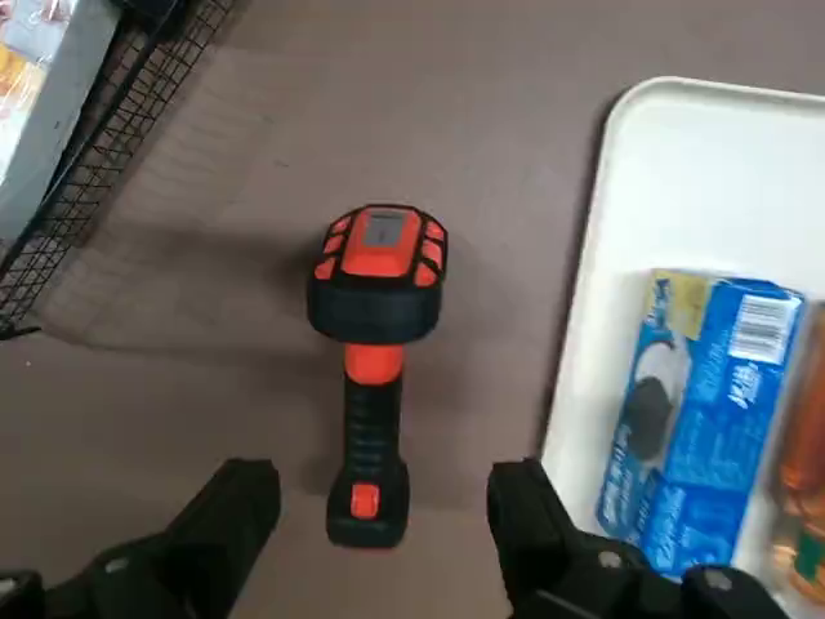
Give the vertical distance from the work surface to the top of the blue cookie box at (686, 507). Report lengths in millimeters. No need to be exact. 58
